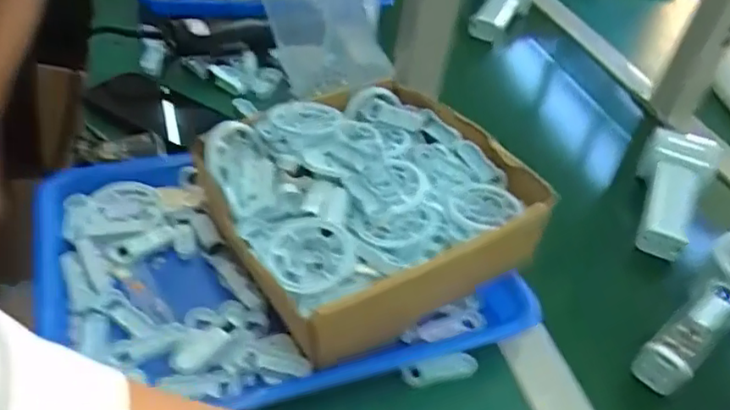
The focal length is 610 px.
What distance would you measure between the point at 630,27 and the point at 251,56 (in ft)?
3.171

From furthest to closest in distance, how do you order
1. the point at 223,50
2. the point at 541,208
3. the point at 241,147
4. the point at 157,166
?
the point at 223,50, the point at 157,166, the point at 241,147, the point at 541,208

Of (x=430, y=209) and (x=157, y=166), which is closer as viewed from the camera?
(x=430, y=209)

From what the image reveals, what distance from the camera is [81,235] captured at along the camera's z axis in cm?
45.3

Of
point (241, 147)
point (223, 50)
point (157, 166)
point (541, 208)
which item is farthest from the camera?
point (223, 50)

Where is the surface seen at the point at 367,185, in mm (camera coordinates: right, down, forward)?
(2, -14, 424)

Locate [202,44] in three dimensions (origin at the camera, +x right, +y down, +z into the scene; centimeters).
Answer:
(-16.7, -16.5, 62.4)

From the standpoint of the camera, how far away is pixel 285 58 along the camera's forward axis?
2.218ft

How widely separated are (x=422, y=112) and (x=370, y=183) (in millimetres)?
102

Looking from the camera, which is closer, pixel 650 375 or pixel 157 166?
pixel 650 375

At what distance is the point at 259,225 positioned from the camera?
417mm

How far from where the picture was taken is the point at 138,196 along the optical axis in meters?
0.498

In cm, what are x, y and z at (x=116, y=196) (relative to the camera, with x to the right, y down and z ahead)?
(-20.2, -0.7, 49.4)

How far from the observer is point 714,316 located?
1.401 ft

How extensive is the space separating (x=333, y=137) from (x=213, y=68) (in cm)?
26.3

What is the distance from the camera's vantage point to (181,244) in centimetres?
46.4

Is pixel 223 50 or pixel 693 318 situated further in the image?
pixel 223 50

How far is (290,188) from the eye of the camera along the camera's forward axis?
0.425 m

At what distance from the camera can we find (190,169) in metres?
0.508

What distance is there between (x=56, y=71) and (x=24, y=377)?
67.7cm

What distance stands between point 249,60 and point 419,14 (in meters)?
0.208

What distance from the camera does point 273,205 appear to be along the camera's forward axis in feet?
1.378

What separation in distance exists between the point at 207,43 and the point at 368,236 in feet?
1.079
